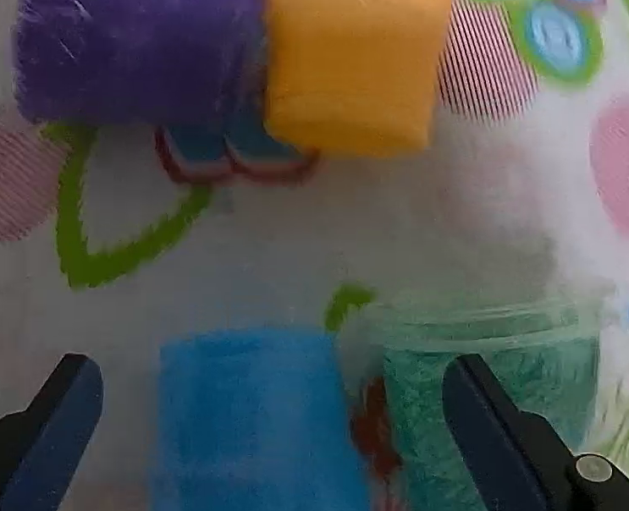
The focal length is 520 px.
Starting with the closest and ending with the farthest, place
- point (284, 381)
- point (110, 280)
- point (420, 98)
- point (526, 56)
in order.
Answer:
point (284, 381), point (420, 98), point (110, 280), point (526, 56)

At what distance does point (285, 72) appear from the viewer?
14.8 cm

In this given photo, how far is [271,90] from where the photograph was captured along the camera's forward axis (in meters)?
0.15

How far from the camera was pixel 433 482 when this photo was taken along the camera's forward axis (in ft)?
0.46

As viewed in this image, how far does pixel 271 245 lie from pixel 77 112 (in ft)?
0.27

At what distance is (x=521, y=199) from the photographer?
19.2 cm

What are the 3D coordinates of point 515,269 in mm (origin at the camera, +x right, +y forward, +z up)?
(76, 188, -6)

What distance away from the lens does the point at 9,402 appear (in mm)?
170

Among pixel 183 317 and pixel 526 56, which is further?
pixel 526 56

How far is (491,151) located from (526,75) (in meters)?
0.04

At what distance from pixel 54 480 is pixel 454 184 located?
163mm

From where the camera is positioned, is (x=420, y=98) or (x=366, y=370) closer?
(x=420, y=98)

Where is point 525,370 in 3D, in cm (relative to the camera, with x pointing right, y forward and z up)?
(5.9, 13.5, -3.2)

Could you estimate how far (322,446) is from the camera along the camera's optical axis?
124 mm

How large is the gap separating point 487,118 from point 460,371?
0.12 meters

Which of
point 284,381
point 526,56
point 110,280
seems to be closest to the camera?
point 284,381

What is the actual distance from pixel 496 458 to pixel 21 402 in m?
0.17

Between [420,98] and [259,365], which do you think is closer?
[259,365]

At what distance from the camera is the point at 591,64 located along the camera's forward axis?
0.20 m

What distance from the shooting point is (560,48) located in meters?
0.20

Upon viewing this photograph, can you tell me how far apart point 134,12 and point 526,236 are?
159 millimetres

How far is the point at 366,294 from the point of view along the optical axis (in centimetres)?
18.4

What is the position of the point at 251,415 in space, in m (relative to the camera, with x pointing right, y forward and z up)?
(-0.015, 0.122, -0.039)
